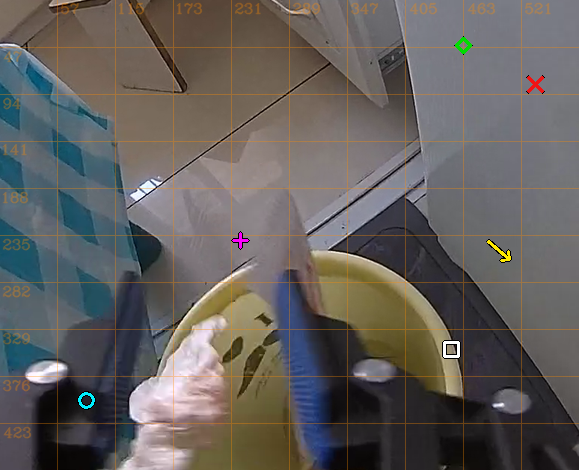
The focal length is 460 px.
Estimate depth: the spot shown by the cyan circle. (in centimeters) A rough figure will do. 7
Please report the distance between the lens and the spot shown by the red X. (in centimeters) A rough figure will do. 17
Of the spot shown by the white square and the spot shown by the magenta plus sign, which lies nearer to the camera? spot shown by the white square
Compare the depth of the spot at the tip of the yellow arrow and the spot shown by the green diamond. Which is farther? spot at the tip of the yellow arrow
